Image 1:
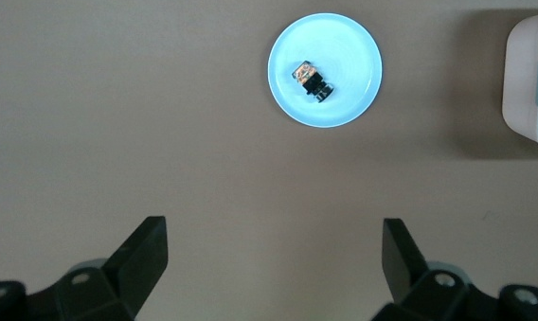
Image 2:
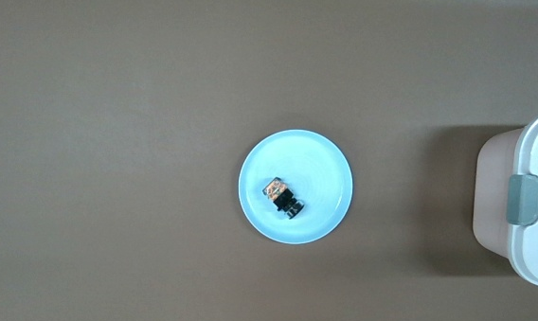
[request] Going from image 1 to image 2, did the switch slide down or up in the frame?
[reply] down
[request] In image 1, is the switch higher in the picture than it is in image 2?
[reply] yes
